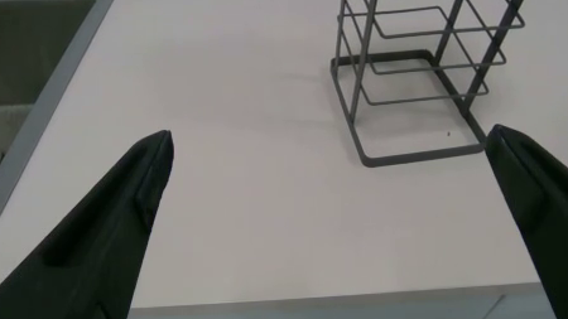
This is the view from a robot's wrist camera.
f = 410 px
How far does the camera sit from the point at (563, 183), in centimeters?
~9.3 centimeters.
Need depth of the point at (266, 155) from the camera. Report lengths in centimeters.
~36.2 centimeters.
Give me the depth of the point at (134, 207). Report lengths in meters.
~0.096 meters.
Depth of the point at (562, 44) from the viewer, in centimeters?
~48.5 centimeters.
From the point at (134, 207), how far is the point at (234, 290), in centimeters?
~19.7 centimeters.
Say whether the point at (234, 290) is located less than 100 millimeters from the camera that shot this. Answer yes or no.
No.
